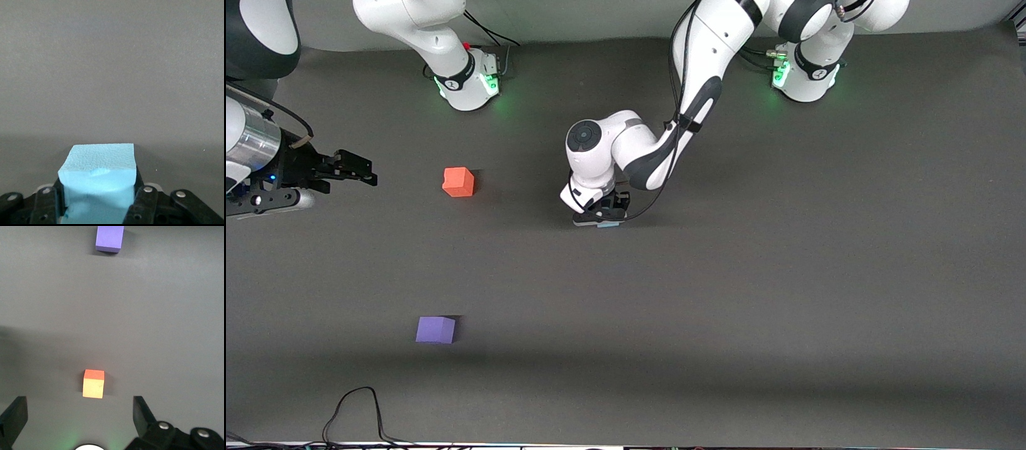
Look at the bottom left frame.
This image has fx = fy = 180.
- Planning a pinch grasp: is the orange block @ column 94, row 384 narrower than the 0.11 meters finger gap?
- yes
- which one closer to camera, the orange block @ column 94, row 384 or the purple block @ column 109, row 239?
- the purple block
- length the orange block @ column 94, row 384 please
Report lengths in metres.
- 0.08 meters
